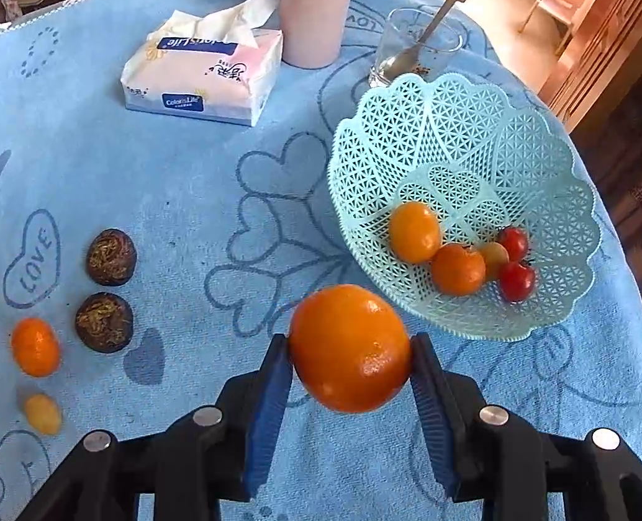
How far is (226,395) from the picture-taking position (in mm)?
89

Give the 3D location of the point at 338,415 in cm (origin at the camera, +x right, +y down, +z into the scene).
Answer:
(0.9, 9.7, 22.6)

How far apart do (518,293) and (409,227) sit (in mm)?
91

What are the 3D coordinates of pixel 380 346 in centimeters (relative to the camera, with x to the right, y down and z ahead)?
(1.7, 2.5, 10.8)

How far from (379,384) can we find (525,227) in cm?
24.6

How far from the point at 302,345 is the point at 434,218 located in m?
0.17

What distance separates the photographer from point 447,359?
247 mm

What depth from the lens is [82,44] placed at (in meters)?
0.32

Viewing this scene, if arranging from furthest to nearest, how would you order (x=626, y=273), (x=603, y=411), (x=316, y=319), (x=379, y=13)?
(x=379, y=13) > (x=626, y=273) > (x=603, y=411) > (x=316, y=319)

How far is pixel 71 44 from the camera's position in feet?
1.05

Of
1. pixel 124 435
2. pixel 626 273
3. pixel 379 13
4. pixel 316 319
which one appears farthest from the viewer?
pixel 379 13

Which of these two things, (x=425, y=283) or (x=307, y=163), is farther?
(x=307, y=163)

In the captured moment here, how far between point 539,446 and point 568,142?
37.0 centimetres

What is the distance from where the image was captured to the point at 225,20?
278 mm

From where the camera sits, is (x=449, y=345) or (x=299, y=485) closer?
(x=299, y=485)

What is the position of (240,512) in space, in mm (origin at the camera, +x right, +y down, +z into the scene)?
(-52, 154, 195)

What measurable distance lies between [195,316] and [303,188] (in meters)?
0.12

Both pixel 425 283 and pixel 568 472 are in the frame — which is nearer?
pixel 568 472

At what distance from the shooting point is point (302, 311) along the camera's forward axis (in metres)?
0.12

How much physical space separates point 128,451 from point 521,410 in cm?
25.7

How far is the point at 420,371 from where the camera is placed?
0.336 feet

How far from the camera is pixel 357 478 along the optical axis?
210 millimetres

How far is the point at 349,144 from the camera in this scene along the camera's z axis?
0.856ft
